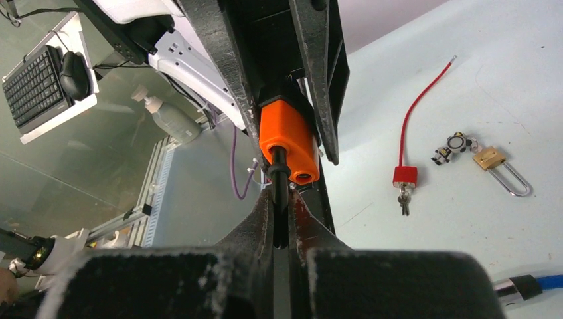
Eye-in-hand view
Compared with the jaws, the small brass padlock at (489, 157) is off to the right.
